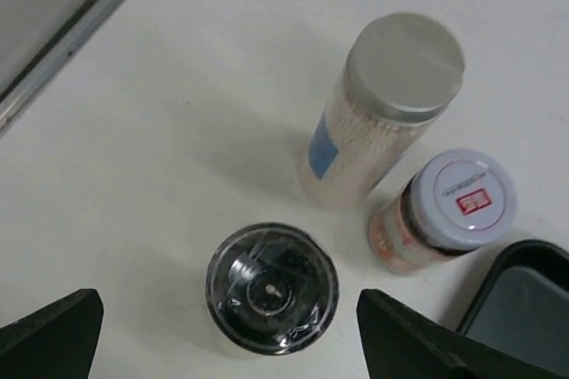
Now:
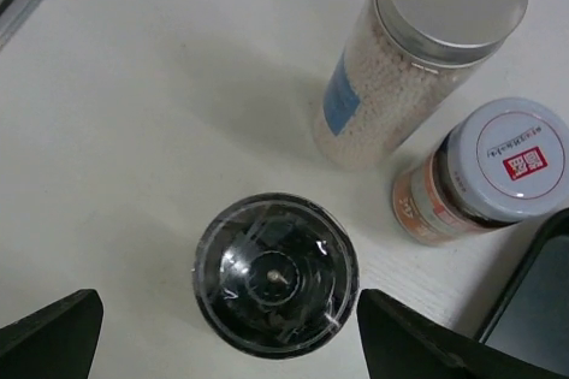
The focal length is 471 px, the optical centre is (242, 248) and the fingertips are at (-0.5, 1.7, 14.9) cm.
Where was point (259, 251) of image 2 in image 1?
[259, 268]
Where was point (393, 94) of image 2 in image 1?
[365, 145]
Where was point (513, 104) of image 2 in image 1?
[460, 154]
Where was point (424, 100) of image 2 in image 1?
[389, 150]
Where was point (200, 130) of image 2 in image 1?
[202, 175]
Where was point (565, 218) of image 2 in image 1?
[517, 250]
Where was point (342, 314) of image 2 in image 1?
[325, 320]
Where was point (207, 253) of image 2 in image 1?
[217, 269]
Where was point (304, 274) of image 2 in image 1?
[295, 288]
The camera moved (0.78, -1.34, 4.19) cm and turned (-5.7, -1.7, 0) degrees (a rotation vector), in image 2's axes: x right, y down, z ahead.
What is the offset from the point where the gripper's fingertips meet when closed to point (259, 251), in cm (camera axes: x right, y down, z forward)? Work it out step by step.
In image 1: (259, 268)
Lens distortion: small
Without the rotation = (259, 268) rotated by (5.7, 1.7, 0) degrees = (273, 221)
Shift in y = 221 - 251 = -30 px
Pixels from centre = 221 - 248 = -27 px
Depth = (focal length * move down - pixels from centre * move ahead) / shift = (471 * (-1.34) - (-27) * 4.19) / (-30) = (-631.14 - (-113.13)) / (-30) = -518.01 / (-30) = 17.3 cm
Right of the camera = (x - centre x) * depth / focal length = (259 - 242) * 17.3 / 471 = 0.6 cm
Down from the camera = (y - centre y) * depth / focal length = (251 - 248) * 17.3 / 471 = 0.1 cm
From the fingertips = (right, down, depth) - fingertips = (0.6, 0.1, 17.3) - (-0.5, 1.7, 14.9) = (1.1, -1.6, 2.4) cm
Would closing now pinch that exact spot? no
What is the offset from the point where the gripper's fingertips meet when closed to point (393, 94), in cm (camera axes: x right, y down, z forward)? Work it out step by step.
In image 1: (365, 145)
Lens distortion: small
Without the rotation = (365, 145) rotated by (5.7, 1.7, 0) degrees = (384, 94)
Shift in x = 384 - 393 = -9 px, too small to triangulate
Estimated depth ≈ 21.3 cm
Right of the camera = (x - centre x) * depth / focal length = (393 - 242) * 21.3 / 471 = 6.8 cm
Down from the camera = (y - centre y) * depth / focal length = (94 - 248) * 21.3 / 471 = -7.0 cm
From the fingertips = (right, down, depth) - fingertips = (6.8, -7.0, 21.3) - (-0.5, 1.7, 14.9) = (7.3, -8.7, 6.4) cm
Would closing now pinch that exact spot? no
